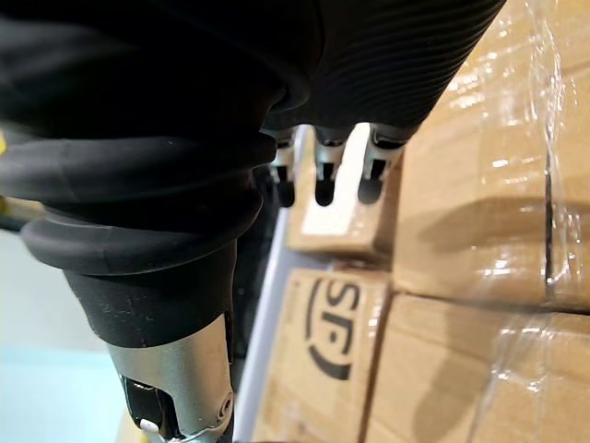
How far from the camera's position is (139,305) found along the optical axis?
63 mm

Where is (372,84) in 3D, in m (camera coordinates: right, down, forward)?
(0.023, -0.040, 0.075)

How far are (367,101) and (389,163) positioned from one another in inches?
2.56

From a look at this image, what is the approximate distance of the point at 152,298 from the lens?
0.206 ft

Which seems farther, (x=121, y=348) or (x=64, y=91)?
(x=121, y=348)

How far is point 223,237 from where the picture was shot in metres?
0.06

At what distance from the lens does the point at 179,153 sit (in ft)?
0.16

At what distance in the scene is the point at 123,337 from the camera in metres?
0.07

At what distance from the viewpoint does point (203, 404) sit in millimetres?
85

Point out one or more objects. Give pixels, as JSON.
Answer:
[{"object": "white label", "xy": [336, 217]}]

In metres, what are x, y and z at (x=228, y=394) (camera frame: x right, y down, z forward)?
(-0.021, 0.055, 0.095)

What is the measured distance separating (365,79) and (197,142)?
0.05 meters

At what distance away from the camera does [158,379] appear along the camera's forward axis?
0.07 metres

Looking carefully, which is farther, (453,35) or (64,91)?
(453,35)

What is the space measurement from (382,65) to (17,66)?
7.0 centimetres

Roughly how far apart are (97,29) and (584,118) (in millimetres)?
214

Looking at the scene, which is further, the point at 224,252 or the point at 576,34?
the point at 576,34

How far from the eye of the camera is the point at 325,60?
0.07 m
